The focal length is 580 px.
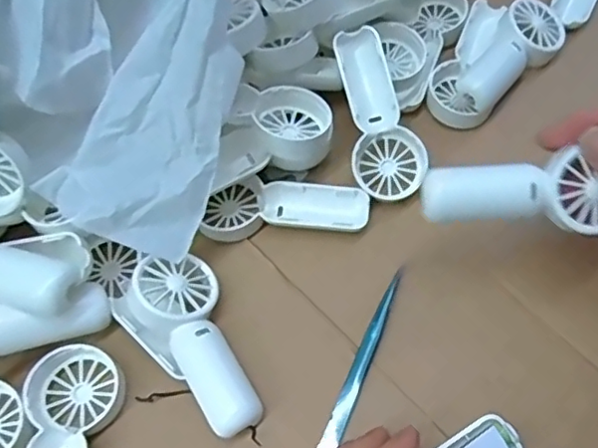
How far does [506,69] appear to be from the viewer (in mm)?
391

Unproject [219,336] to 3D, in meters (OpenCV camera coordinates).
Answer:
(-0.044, 0.064, 0.335)

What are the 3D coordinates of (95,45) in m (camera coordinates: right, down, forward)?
(-0.099, -0.087, 0.313)

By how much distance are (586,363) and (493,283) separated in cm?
7.2

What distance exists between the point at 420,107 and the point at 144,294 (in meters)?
0.222

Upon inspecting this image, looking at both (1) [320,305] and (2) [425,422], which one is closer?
(2) [425,422]

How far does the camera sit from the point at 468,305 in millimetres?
344

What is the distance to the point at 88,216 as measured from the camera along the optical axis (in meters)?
0.333

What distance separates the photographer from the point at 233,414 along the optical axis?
0.313 meters

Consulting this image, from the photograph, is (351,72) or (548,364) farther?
(351,72)

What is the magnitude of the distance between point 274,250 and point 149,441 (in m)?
0.131

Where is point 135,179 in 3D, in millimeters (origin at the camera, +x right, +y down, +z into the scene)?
(-86, -23, 332)

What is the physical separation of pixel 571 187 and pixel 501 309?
3.53 inches

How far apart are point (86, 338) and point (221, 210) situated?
111mm

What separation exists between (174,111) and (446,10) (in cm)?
24.6

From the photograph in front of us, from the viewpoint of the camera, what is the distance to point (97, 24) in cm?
31.1

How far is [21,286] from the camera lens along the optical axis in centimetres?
32.2

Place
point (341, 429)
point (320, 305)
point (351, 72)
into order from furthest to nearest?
point (351, 72) > point (320, 305) > point (341, 429)

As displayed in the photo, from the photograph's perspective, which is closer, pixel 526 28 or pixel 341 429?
pixel 341 429

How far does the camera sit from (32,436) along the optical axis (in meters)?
0.319

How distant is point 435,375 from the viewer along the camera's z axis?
1.080ft

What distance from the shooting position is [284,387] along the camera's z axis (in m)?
0.333

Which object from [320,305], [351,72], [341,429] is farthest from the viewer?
[351,72]
